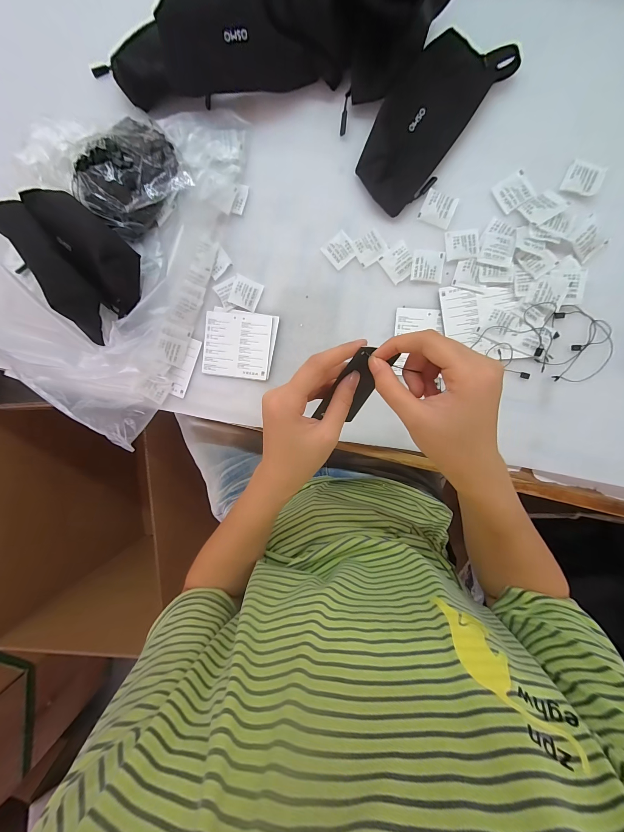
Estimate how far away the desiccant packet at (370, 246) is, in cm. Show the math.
Edges: (356, 258), (383, 239)
Physical size ~ 4.4 cm
Size in pixels = sqrt((383 - 356)**2 + (258 - 239)**2) = 33 px
Focal length ~ 280 px
Depth = focal length * physical size / size in pixels = 280 * 4.4 / 33 = 37.3 cm
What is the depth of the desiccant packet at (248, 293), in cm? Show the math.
Edges: (231, 287), (260, 299)
Physical size ~ 4.4 cm
Size in pixels = sqrt((260 - 231)**2 + (299 - 287)**2) = 31 px
Depth = focal length * physical size / size in pixels = 280 * 4.4 / 31 = 39.7 cm
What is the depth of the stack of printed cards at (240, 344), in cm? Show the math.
Edges: (204, 340), (274, 349)
Physical size ~ 10.2 cm
Size in pixels = sqrt((274 - 204)**2 + (349 - 340)**2) = 71 px
Depth = focal length * physical size / size in pixels = 280 * 10.2 / 71 = 40.2 cm
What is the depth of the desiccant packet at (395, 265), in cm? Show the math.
Edges: (388, 248), (408, 276)
Physical size ~ 4.6 cm
Size in pixels = sqrt((408 - 388)**2 + (276 - 248)**2) = 34 px
Depth = focal length * physical size / size in pixels = 280 * 4.6 / 34 = 37.9 cm
